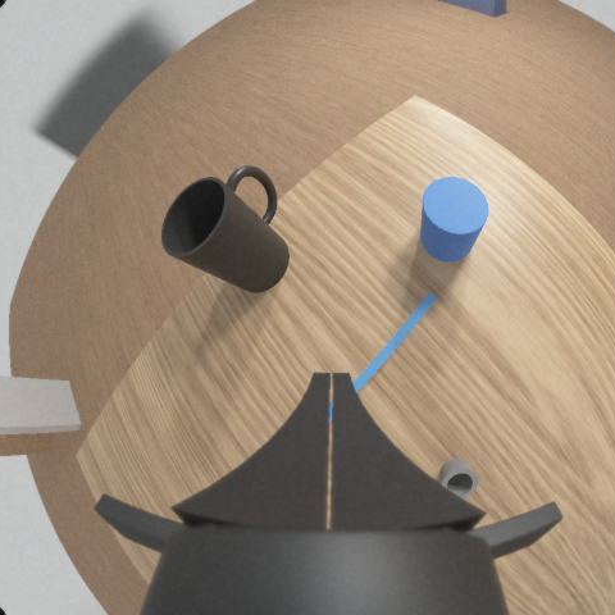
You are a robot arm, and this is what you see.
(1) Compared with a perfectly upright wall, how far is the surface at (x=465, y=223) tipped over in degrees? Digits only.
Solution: 90
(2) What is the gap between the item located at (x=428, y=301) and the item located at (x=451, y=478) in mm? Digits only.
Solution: 105
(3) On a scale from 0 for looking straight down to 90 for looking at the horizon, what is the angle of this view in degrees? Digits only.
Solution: 23
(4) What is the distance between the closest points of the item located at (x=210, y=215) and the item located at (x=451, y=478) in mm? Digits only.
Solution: 237
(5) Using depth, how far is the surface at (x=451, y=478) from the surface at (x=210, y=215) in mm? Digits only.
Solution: 324
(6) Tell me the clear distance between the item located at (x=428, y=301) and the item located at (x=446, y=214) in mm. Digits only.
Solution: 33
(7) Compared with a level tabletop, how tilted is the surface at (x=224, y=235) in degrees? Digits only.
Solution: 90
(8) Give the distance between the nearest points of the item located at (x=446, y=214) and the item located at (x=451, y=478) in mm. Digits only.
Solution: 177
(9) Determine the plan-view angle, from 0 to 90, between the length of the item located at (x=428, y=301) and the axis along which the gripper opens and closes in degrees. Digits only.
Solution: 49
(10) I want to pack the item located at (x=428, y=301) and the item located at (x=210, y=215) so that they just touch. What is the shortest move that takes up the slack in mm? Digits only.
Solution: 123
